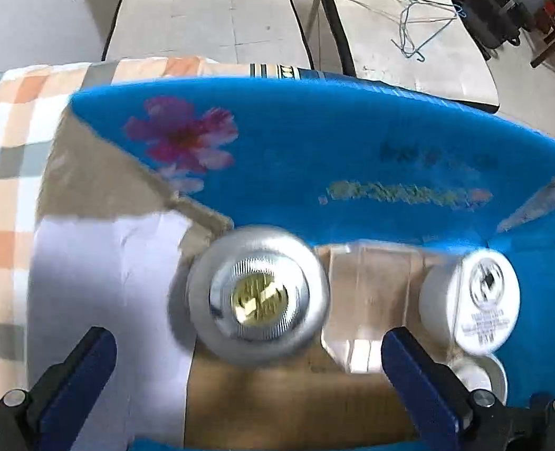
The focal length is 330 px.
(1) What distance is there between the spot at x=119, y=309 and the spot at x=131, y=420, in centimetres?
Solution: 7.2 centimetres
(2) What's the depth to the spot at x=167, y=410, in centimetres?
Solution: 17.1 centimetres
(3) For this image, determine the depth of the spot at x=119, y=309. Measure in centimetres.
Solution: 14.5 centimetres
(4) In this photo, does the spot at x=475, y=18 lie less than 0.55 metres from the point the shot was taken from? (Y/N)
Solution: N
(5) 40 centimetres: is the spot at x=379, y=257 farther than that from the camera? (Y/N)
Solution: N
